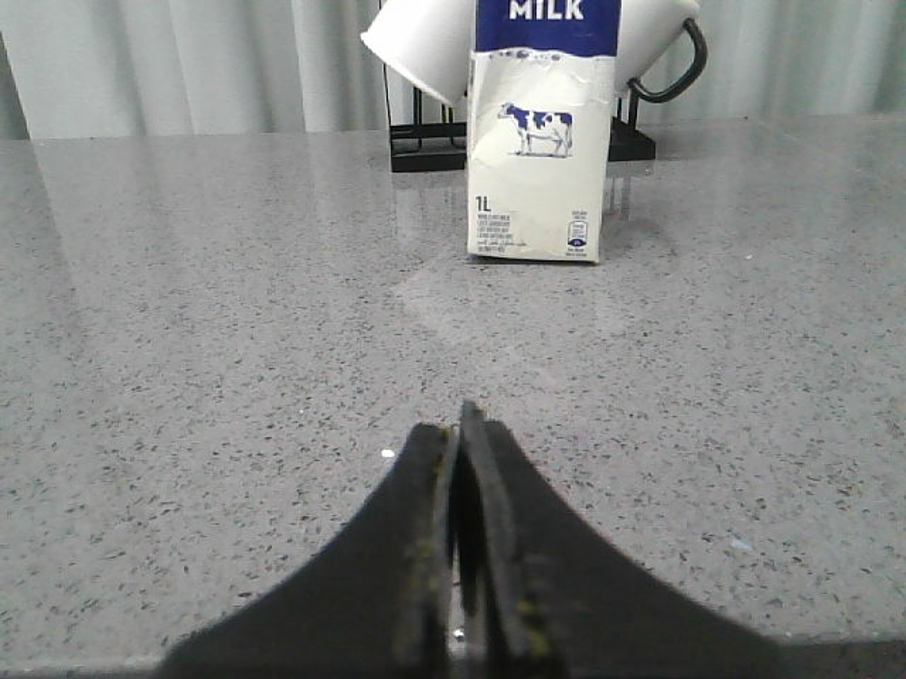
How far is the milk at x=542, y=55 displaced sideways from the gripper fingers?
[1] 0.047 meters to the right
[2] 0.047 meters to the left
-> 1
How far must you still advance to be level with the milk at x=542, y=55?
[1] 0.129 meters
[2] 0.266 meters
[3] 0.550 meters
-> 2
